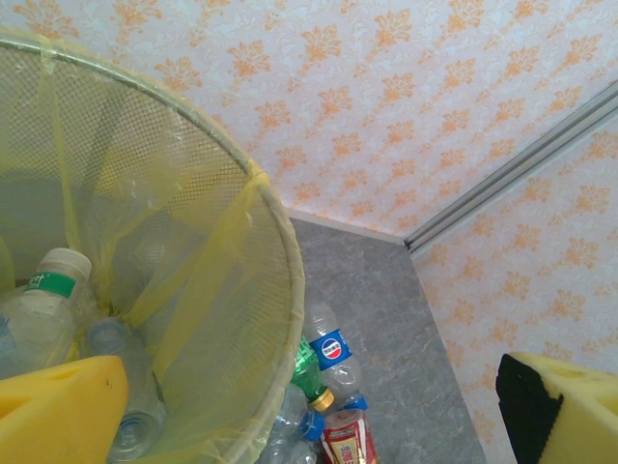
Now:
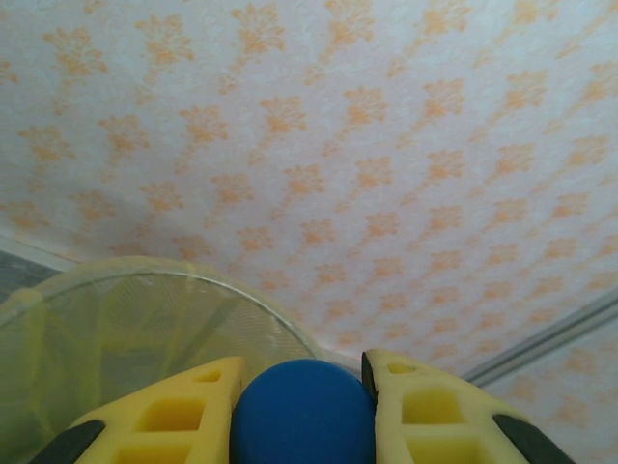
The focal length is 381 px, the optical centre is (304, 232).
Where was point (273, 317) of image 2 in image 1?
[172, 108]
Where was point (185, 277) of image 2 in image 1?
[38, 52]
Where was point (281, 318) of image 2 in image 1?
[183, 109]
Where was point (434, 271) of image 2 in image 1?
[388, 102]
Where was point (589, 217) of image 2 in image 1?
[557, 14]
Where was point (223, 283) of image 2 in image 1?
[98, 65]
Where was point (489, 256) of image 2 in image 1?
[447, 78]
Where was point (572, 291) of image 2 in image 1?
[535, 115]
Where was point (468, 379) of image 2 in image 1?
[433, 226]
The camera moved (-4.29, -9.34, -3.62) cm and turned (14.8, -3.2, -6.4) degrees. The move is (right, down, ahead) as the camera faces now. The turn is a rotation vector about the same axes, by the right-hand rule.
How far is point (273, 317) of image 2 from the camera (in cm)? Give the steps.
Match in image 1: (172, 108)
Lens distortion: small
With the camera's turn undone = (172, 108) rotated by (-14.8, 3.2, 6.4) degrees = (210, 200)
Shift in y = 200 - 317 = -117 px
Pixels from centre = 200 - 232 = -32 px
Depth = (focal length * move down - pixels from centre * move ahead) / shift = (381 * (-9.34) - (-32) * (-3.62)) / (-117) = (-3558.54 - 115.84) / (-117) = -3674.38 / (-117) = 31.4 cm
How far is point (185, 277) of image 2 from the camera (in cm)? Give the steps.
Match in image 1: (38, 52)
Lens distortion: small
With the camera's turn undone = (38, 52) rotated by (-14.8, 3.2, 6.4) degrees = (103, 142)
Shift in y = 142 - 277 = -135 px
Pixels from centre = 142 - 232 = -90 px
Depth = (focal length * move down - pixels from centre * move ahead) / shift = (381 * (-9.34) - (-90) * (-3.62)) / (-135) = (-3558.54 - 325.8) / (-135) = -3884.34 / (-135) = 28.8 cm
